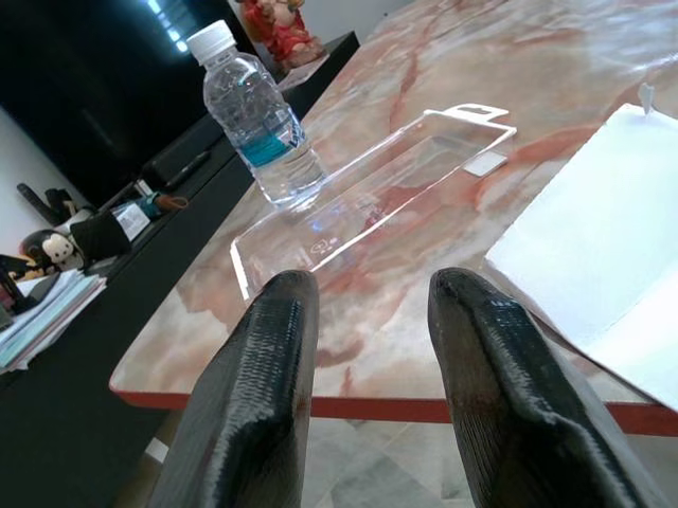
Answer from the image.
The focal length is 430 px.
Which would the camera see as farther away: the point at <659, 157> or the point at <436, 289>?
the point at <659, 157>
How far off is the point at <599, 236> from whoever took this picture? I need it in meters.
0.157 m
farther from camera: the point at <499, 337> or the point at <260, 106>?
the point at <260, 106>
